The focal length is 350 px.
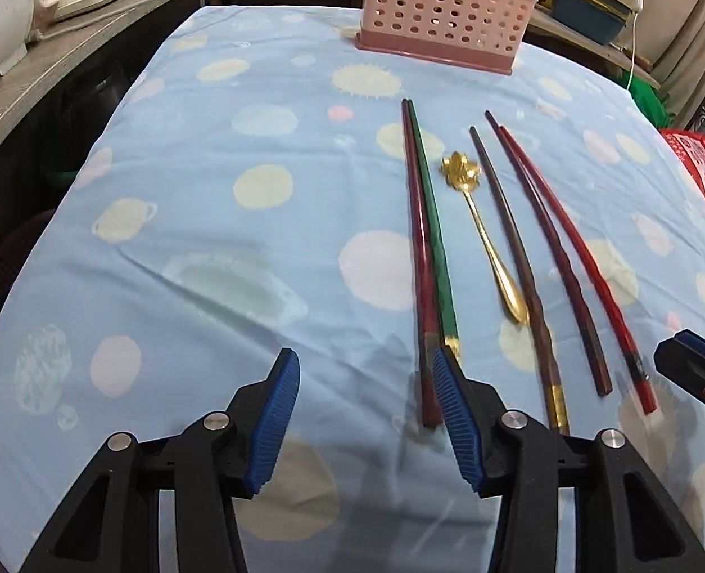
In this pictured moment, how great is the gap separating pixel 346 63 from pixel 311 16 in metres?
0.175

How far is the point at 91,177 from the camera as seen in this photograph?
18.4 centimetres

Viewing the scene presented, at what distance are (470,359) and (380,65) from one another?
0.280 m

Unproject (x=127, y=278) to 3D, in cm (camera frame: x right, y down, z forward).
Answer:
(-11.5, -0.2, 15.0)

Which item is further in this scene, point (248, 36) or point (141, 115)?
point (248, 36)

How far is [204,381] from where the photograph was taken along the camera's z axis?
0.431 feet

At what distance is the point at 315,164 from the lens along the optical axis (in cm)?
20.1

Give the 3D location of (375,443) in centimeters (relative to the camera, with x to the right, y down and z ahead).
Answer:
(0.9, 6.2, 12.7)

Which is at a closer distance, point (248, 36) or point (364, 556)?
point (364, 556)

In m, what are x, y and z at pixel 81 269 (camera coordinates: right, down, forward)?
(-0.151, -0.006, 0.149)

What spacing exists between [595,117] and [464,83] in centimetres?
18.1

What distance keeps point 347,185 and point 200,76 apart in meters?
0.202

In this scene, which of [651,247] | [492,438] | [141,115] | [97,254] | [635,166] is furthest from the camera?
[635,166]

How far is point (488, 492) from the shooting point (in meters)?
0.064

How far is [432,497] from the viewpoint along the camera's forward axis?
116mm

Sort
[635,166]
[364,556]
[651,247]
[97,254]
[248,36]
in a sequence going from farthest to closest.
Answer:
[248,36] → [635,166] → [651,247] → [97,254] → [364,556]

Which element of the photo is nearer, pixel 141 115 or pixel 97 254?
pixel 97 254

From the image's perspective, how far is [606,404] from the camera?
137 mm

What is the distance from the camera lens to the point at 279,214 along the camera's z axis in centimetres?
17.8

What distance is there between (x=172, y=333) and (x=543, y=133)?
31.6 cm

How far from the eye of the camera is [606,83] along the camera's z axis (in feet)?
1.318

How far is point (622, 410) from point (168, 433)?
220 millimetres

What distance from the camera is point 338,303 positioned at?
15.6 centimetres
